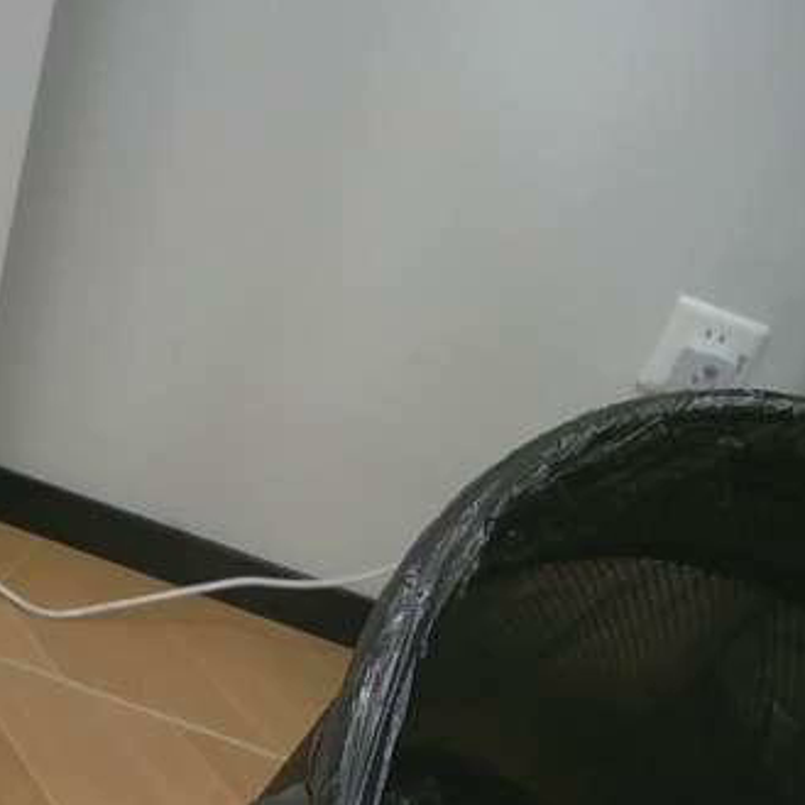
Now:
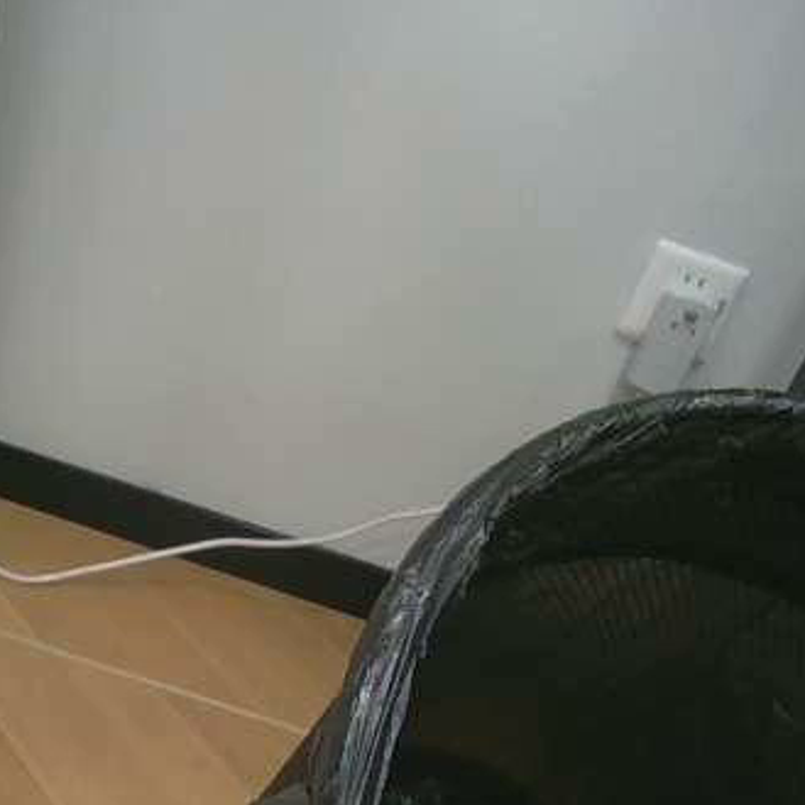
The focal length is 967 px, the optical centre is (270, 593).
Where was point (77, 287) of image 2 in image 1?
[109, 331]
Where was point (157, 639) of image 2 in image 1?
[179, 677]
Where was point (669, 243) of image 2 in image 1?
[689, 300]
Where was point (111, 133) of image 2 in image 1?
[146, 185]
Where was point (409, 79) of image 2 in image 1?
[437, 138]
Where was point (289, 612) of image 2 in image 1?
[309, 652]
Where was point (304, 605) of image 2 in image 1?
[324, 645]
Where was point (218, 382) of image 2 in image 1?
[245, 426]
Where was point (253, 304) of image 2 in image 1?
[280, 351]
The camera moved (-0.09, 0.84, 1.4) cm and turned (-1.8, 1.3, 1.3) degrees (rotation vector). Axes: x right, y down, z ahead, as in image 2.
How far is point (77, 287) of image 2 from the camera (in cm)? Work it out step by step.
In image 1: (109, 331)
Lens distortion: small
Corrected for the turn = (109, 331) rotated by (1.8, -1.3, -1.3) degrees = (78, 301)
Disparity in y = 301 - 287 = 14 px
Pixels from centre = 301 - 593 = -292 px
Depth = (focal length · move down - pixels from centre · move ahead) / disparity = (967 · 0.84 - (-292) · 1.4) / 14 = (812.28 - (-408.8)) / 14 = 1221.08 / 14 = 87.2 cm
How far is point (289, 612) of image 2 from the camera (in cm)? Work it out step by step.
In image 1: (309, 652)
Lens distortion: small
Corrected for the turn = (309, 652) rotated by (1.8, -1.3, -1.3) degrees = (288, 621)
Disparity in y = 621 - 612 = 9 px, too small to triangulate
Estimated depth ≈ 96.0 cm
